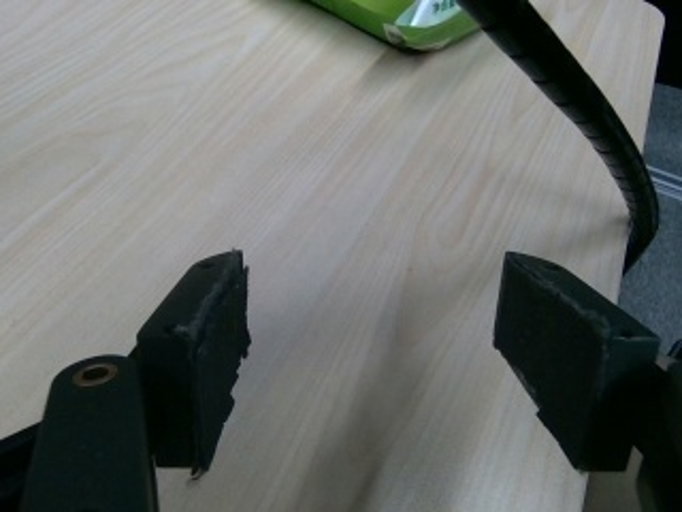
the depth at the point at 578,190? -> about 22.4 cm
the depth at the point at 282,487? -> about 14.0 cm
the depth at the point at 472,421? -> about 15.6 cm
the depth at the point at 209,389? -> about 7.5 cm
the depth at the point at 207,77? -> about 25.5 cm
